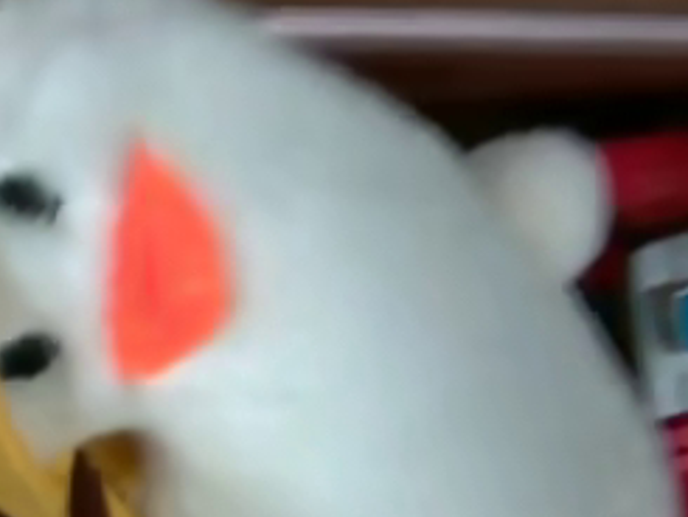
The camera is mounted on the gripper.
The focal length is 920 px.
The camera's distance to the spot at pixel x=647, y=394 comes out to 14.6 cm.
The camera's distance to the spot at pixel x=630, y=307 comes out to 14.7 cm.
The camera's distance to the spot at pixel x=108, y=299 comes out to 9.1 cm.
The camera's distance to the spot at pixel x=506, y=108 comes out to 19.7 cm.
